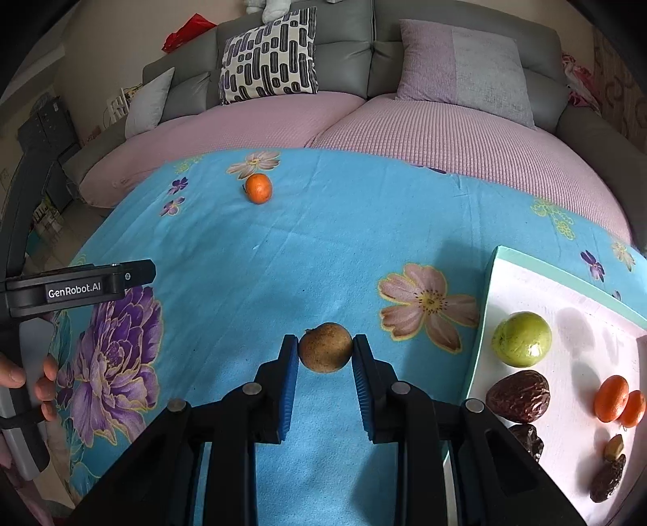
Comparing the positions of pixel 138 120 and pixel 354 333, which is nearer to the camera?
pixel 354 333

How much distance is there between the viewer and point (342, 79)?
67.3 cm

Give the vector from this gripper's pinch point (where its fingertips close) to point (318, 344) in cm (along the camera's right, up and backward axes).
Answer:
(-0.3, 0.6, 1.8)

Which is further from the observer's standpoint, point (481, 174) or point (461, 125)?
point (461, 125)

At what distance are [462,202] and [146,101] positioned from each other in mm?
1538

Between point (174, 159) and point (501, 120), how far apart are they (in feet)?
2.784

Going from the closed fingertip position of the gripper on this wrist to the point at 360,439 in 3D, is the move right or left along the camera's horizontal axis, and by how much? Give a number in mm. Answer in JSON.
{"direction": "right", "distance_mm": 22}

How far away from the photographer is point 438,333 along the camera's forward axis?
162 mm

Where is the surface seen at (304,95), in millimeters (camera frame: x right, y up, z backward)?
(-57, 582, -632)

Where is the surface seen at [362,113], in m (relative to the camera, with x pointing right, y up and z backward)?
(0.092, 0.376, -0.471)

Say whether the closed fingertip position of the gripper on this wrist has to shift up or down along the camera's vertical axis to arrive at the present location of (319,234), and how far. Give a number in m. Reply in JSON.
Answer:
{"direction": "up", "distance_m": 0.079}

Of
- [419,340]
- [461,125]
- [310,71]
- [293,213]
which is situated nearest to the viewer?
[419,340]

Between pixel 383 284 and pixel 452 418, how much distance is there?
136mm

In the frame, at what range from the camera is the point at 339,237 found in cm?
22.8

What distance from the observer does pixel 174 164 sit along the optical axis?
41.1cm

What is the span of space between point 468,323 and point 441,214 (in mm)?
123

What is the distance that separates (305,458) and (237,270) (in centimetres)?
16.6

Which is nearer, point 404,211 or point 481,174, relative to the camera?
point 404,211

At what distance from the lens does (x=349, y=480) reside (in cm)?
11.1

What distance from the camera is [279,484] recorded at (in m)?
0.112

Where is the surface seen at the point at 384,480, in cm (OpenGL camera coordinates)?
(3.7, -12.0, -10.8)

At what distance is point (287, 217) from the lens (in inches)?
10.07

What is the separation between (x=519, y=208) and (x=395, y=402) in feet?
0.969

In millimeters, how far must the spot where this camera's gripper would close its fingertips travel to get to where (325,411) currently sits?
48

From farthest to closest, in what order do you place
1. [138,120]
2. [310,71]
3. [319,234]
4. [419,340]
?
[138,120] > [310,71] > [319,234] > [419,340]

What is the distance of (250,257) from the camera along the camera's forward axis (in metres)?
0.228

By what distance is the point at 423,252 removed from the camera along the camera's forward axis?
20.7 centimetres
